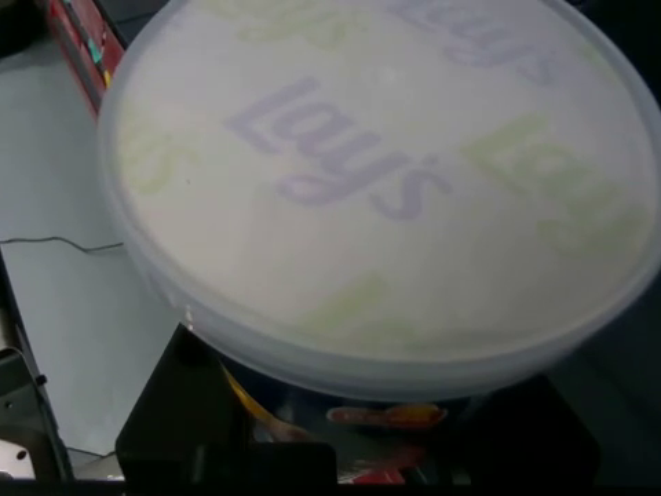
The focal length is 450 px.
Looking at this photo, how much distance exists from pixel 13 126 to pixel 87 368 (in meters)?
1.109

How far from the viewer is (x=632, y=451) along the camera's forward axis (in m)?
0.256

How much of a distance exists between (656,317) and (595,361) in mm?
59

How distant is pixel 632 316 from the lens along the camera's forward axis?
30.8cm

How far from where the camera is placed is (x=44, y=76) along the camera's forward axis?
1831 mm

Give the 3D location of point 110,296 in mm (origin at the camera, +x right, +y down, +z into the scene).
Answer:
(-656, 147, 1298)

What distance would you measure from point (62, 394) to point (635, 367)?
1.282m

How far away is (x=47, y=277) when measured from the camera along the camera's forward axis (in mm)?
1335

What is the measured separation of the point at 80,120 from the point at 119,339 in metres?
0.957

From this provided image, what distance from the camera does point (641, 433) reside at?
0.262 meters

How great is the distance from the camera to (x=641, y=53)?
34.0 cm

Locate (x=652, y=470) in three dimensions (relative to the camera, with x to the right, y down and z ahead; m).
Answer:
(0.167, 0.117, 0.251)

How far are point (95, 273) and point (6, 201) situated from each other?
48.3 centimetres

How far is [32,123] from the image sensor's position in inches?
66.02

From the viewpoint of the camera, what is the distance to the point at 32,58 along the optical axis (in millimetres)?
1899

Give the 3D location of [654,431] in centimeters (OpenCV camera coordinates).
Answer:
(17.7, 10.1, 26.4)

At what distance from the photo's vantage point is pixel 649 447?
0.847 feet
